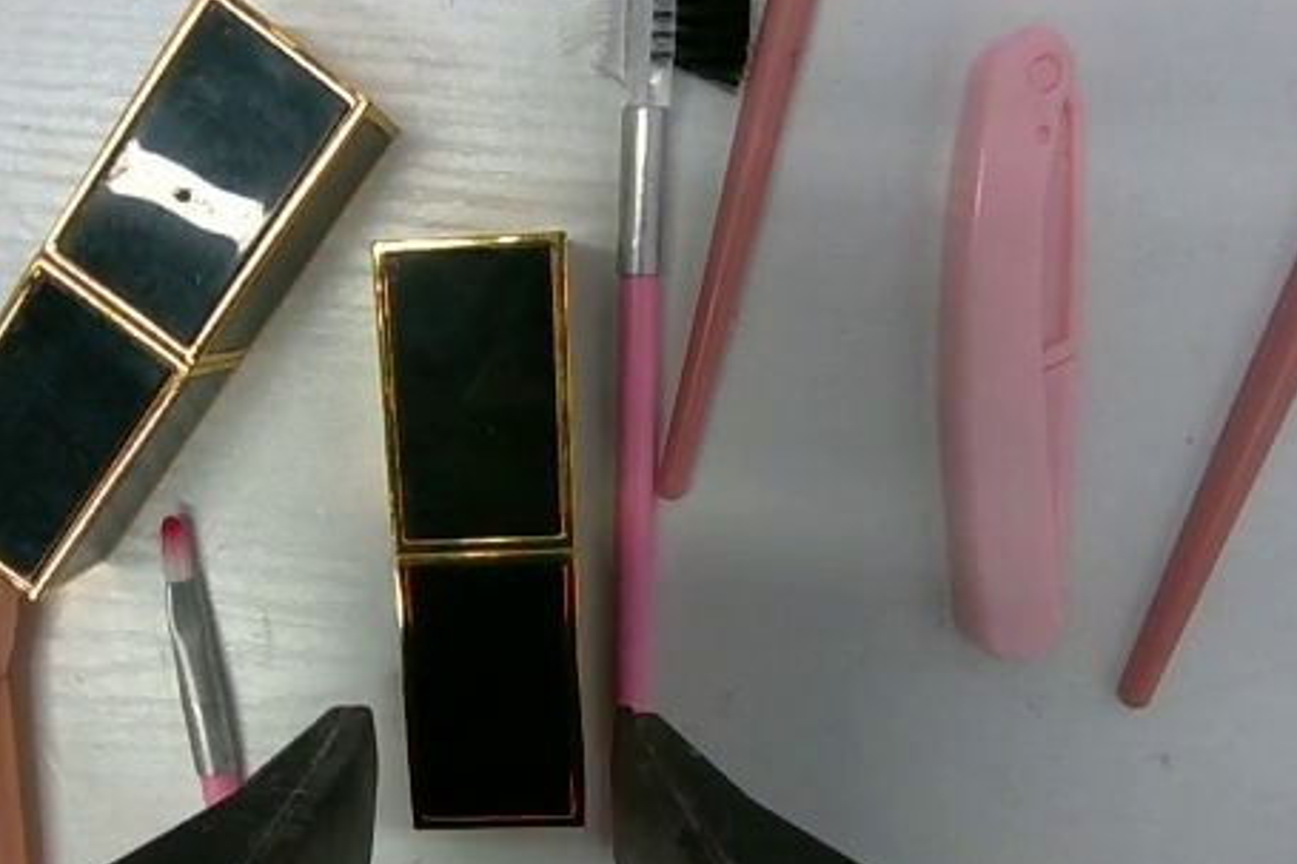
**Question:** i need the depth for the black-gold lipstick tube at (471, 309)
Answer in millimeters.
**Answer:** 129

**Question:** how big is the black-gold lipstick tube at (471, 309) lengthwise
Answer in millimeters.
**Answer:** 70

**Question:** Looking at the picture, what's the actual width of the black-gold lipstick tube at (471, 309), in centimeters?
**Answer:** 2.1

